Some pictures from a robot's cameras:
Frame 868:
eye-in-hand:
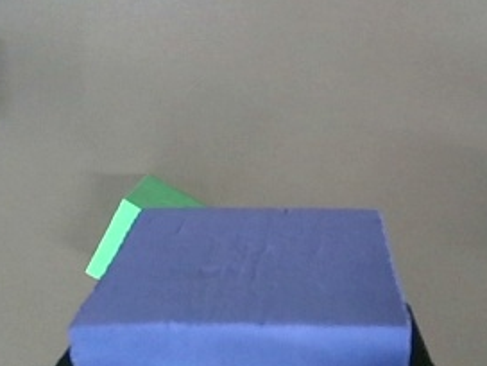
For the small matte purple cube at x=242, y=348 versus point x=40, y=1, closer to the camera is the small matte purple cube at x=242, y=348.
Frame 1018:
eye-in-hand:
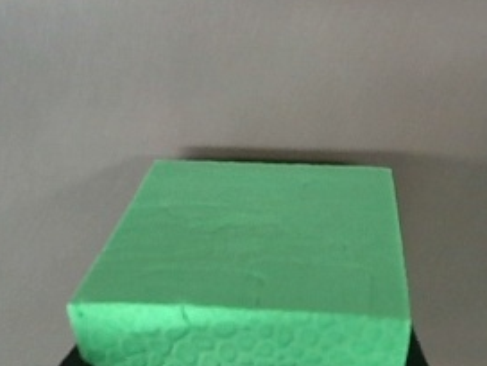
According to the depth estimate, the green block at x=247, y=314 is thirteen centimetres from the camera.
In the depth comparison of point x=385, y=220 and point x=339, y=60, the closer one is point x=385, y=220.
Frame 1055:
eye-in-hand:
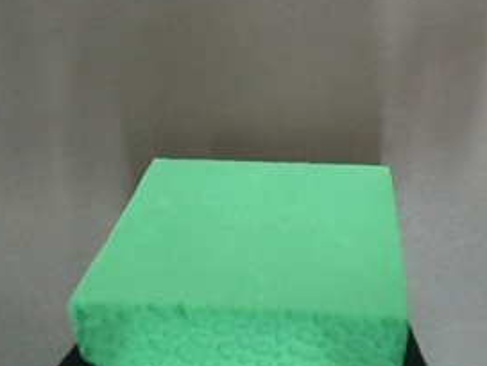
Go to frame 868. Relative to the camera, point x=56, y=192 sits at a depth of fifty-four centimetres.
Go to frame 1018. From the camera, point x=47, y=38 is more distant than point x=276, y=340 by six centimetres.
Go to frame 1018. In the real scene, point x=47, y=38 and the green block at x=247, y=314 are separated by ten centimetres, point to point.
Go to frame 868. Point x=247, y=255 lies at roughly fourteen centimetres from the camera.
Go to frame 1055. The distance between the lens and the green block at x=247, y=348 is twelve centimetres.
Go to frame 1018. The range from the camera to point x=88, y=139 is nineteen centimetres.
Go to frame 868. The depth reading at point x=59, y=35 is fifty-one centimetres.
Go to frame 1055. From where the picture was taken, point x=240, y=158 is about nineteen centimetres away.
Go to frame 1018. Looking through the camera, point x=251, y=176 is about seventeen centimetres away.
